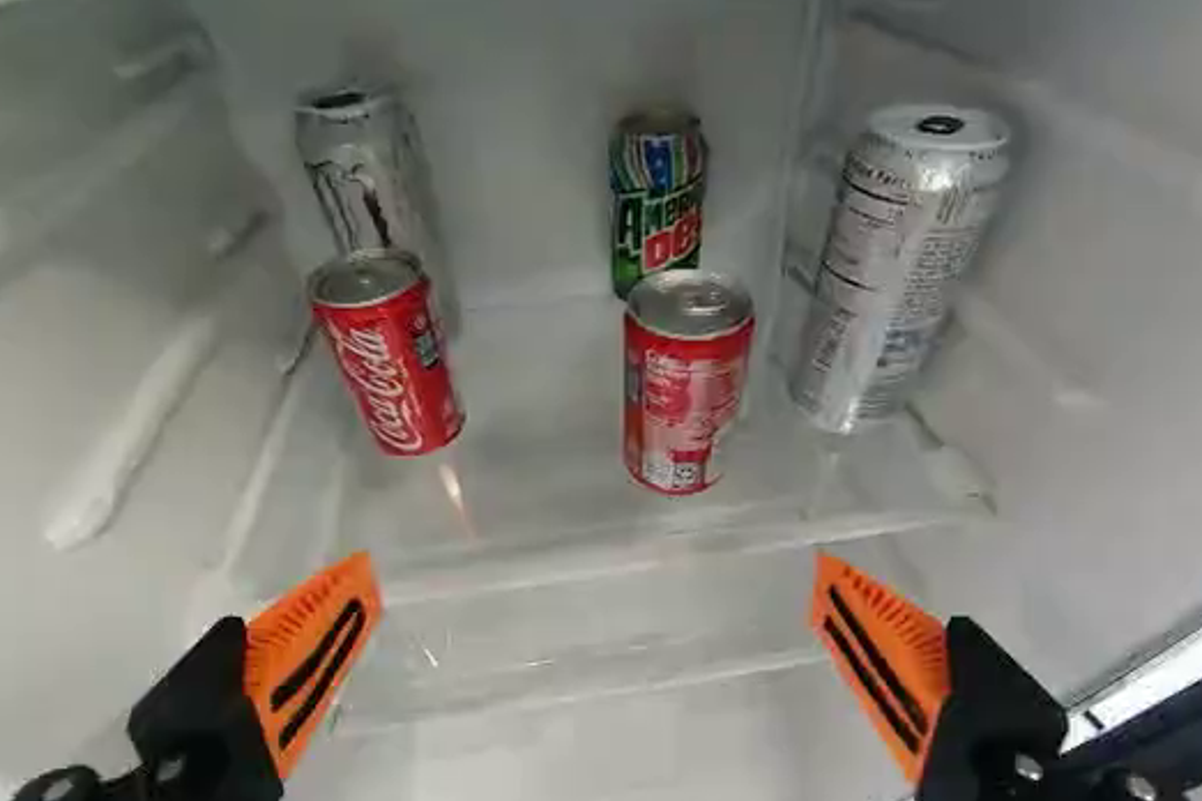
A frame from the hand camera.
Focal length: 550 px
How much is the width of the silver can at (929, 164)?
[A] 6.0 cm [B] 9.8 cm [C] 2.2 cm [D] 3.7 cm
[A] 6.0 cm
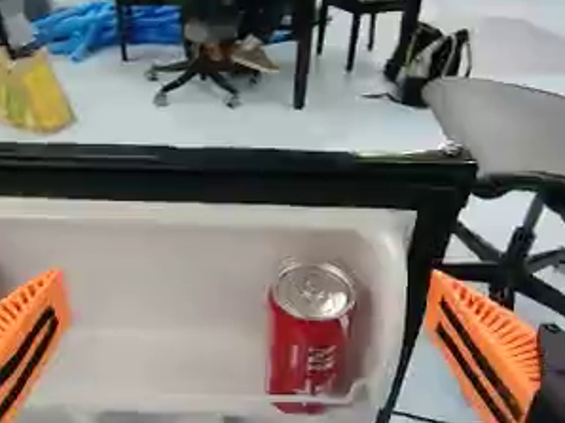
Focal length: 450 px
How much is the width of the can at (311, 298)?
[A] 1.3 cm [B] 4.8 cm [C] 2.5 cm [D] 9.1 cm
[B] 4.8 cm
